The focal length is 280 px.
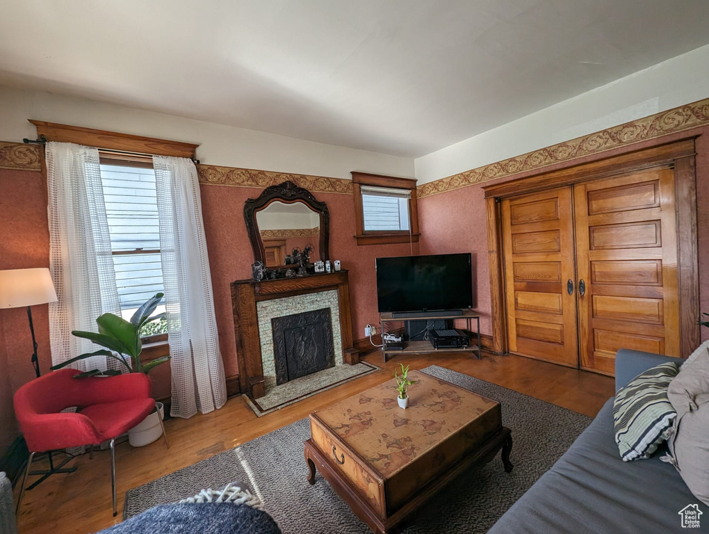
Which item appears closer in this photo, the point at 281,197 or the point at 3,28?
the point at 3,28

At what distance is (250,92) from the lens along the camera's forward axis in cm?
233

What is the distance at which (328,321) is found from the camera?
11.4 feet

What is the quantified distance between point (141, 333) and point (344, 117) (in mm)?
2844

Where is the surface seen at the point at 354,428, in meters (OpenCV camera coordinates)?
(0.00, 0.89, 1.54)

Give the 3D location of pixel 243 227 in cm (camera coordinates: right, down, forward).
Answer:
(-120, -43, 303)

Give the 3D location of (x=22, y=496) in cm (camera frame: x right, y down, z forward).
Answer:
(-196, 136, 166)

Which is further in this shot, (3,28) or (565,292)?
(565,292)

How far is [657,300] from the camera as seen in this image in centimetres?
250

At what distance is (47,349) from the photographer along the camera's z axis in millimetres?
2158

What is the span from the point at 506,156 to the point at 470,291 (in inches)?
66.2

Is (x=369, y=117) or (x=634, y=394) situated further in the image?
(x=369, y=117)

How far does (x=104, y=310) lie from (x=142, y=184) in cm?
114

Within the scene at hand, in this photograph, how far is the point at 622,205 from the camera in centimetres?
263

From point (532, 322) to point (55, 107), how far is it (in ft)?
16.4

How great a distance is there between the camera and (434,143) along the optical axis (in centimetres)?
380

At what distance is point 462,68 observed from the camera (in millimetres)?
2193

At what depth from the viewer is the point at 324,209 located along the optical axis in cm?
353

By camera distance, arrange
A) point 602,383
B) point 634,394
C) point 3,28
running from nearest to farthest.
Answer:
1. point 634,394
2. point 3,28
3. point 602,383

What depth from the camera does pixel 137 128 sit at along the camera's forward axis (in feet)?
8.22

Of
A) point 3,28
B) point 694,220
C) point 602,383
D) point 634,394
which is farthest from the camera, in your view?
point 602,383

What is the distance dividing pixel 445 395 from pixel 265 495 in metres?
1.23

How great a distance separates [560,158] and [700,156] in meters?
0.96
